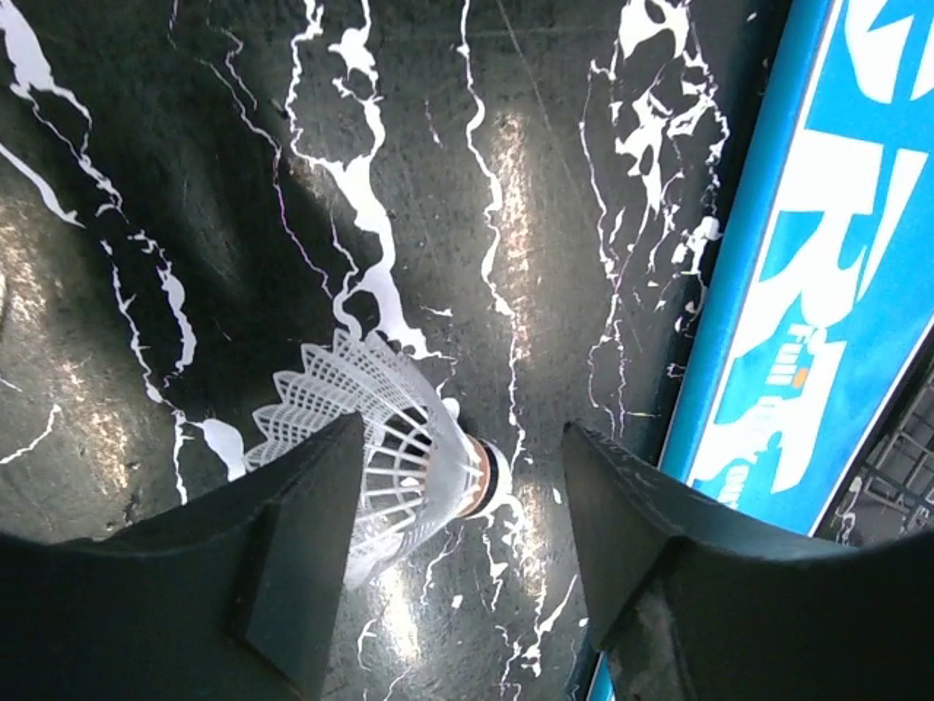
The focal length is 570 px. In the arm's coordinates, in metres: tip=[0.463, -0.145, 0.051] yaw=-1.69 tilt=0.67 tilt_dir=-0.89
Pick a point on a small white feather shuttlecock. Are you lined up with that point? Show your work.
Small white feather shuttlecock: at (429, 475)
Spot straight below the gripper: (413, 383)
Offset right in the picture ≈ 0.003 m
Offset up in the picture ≈ -0.030 m
Picture right, in the arm's axes = (cos(yaw), sin(yaw)) = (cos(-1.69), sin(-1.69)) = (-0.119, -0.993)
Picture up, in the arm's axes = (-sin(yaw), cos(yaw)) = (0.993, -0.119)
Move = offset right * picture right + offset up * picture up = 0.003 * (-0.119, -0.993) + (-0.030) * (0.993, -0.119) = (-0.030, 0.001) m
Target = tip + move = (0.463, -0.145) + (-0.030, 0.001) = (0.433, -0.144) m
Length of the move = sqrt((-0.030)^2 + 0.001^2) = 0.030 m
Lined up (within 0.02 m)? 0.030 >= 0.02, so no
